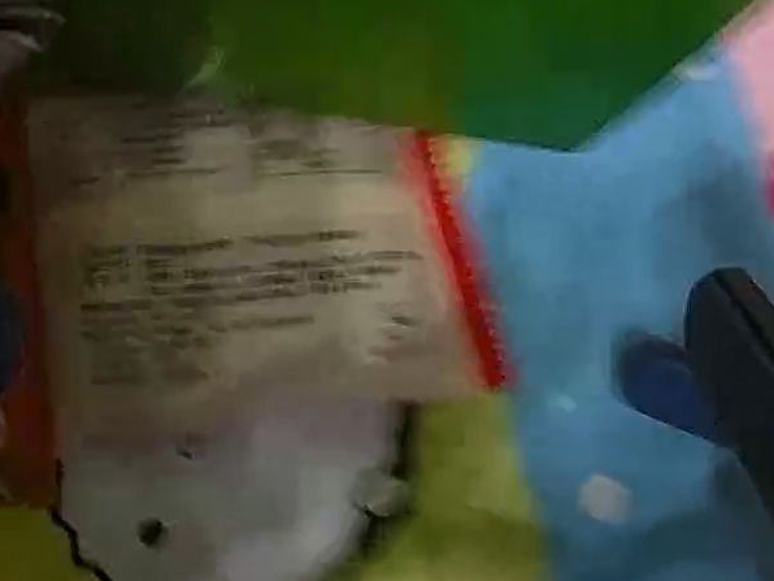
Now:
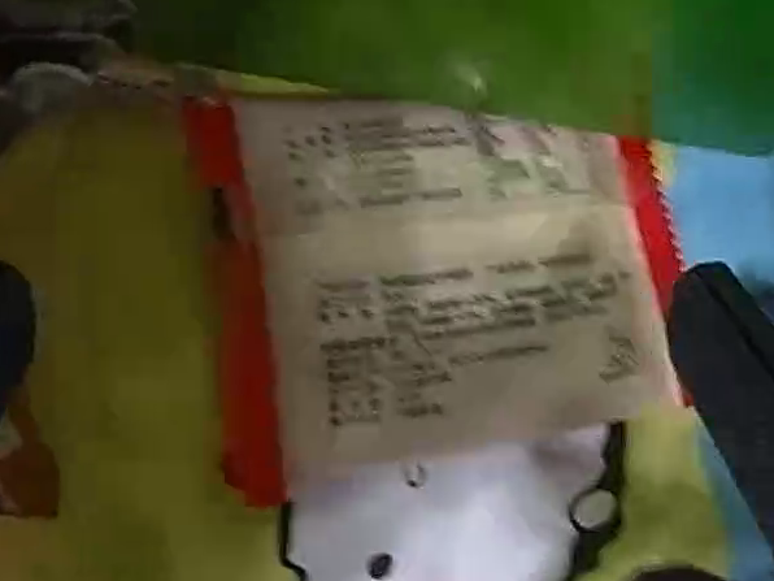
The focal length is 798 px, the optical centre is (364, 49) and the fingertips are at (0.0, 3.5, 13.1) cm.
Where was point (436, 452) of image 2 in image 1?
[207, 422]
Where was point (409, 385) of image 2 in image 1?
[168, 348]
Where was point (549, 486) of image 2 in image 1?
[327, 464]
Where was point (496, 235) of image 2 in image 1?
[258, 209]
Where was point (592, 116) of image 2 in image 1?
[391, 110]
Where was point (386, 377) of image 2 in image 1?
[145, 340]
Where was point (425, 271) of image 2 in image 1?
[185, 241]
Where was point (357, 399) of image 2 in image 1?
[117, 360]
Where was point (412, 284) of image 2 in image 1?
[172, 252]
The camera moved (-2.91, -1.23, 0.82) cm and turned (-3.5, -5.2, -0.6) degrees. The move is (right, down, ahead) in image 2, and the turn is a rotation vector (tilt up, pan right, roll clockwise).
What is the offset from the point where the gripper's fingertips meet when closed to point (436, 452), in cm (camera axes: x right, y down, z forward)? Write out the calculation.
Same point in image 1: (207, 422)
Lens distortion: too large to triangulate
Depth ≈ 11.7 cm
Right of the camera ≈ 1.2 cm
Down from the camera ≈ 6.5 cm
From the fingertips = (right, down, depth) - fingertips = (1.2, 6.5, 11.7) - (0.0, 3.5, 13.1) = (1.2, 3.0, -1.4) cm
Between the fingers? no
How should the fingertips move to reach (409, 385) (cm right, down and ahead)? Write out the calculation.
Same point in image 1: (168, 348)
Lens distortion: too large to triangulate
Depth ≈ 12.0 cm
Right of the camera ≈ 0.7 cm
Down from the camera ≈ 5.4 cm
From the fingertips = (right, down, depth) - fingertips = (0.7, 5.4, 12.0) - (0.0, 3.5, 13.1) = (0.7, 1.9, -1.1) cm
Between the fingers? maybe
